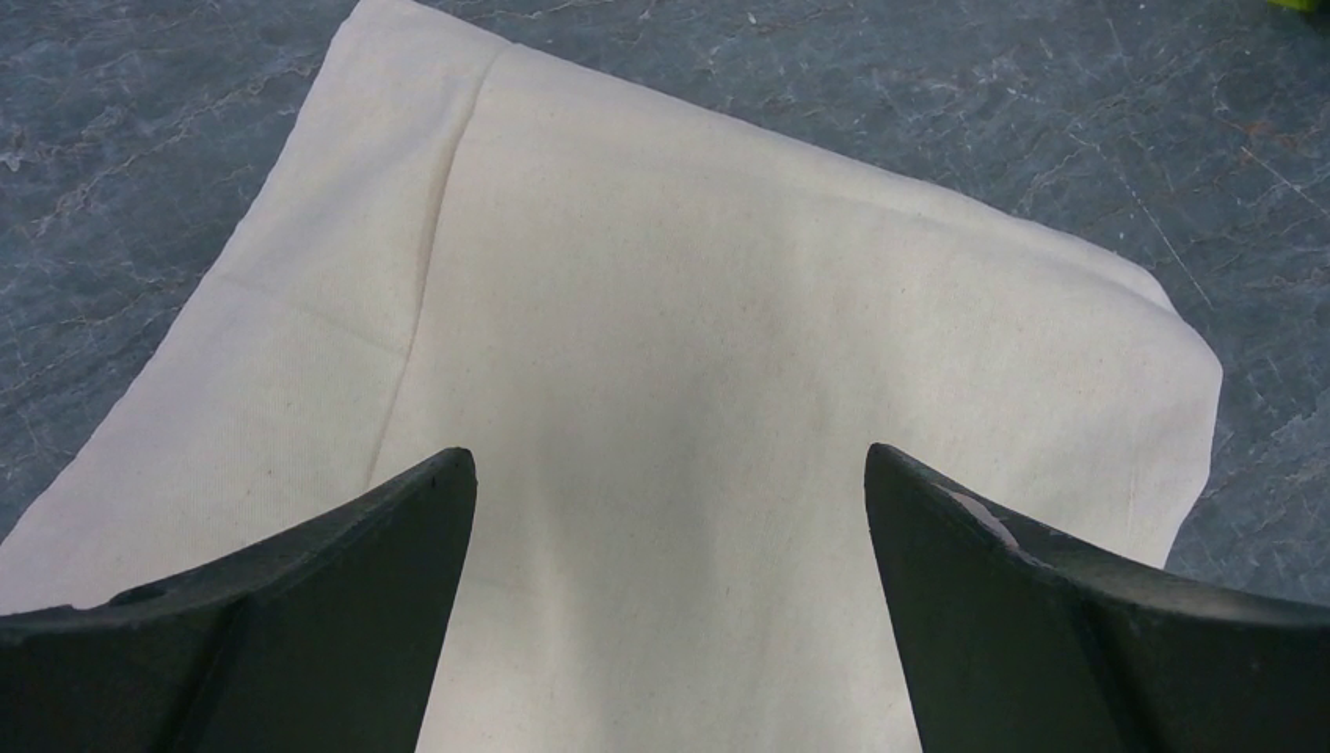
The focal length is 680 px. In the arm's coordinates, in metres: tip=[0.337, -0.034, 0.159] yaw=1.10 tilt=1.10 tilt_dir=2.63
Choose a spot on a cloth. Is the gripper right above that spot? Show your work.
Cloth: at (555, 275)
Going straight down, the gripper lands at: (652, 482)
Offset right in the picture: about -0.032 m
Offset up in the picture: about 0.065 m
Picture right, in the arm's axes = (cos(yaw), sin(yaw)) = (cos(1.10), sin(1.10)) = (0.454, 0.891)
Picture up, in the arm's axes = (-sin(yaw), cos(yaw)) = (-0.891, 0.454)
Move = offset right * picture right + offset up * picture up = -0.032 * (0.454, 0.891) + 0.065 * (-0.891, 0.454) = (-0.072, 0.001) m
Target = tip + move = (0.337, -0.034) + (-0.072, 0.001) = (0.265, -0.033) m
Length of the move = sqrt((-0.072)^2 + 0.001^2) = 0.072 m
Lined up (within 0.02 m)? 0.072 >= 0.02, so no
